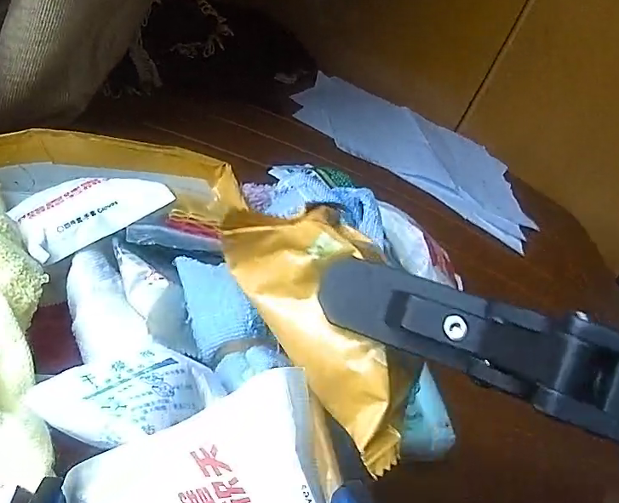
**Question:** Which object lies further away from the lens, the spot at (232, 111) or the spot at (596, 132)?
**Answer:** the spot at (596, 132)

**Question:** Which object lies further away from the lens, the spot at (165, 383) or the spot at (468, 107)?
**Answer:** the spot at (468, 107)

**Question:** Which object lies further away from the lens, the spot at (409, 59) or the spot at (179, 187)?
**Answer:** the spot at (409, 59)

